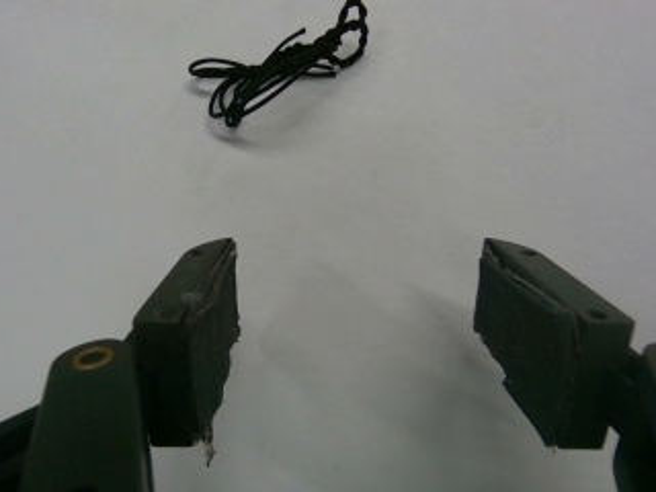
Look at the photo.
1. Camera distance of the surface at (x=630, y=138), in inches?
5.7 inches
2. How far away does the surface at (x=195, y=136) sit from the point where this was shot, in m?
0.154 metres
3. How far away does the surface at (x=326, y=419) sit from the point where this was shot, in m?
0.110 metres
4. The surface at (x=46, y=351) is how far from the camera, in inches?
4.8 inches
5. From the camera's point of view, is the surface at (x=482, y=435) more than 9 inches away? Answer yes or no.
no
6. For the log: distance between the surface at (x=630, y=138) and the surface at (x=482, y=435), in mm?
108 millimetres
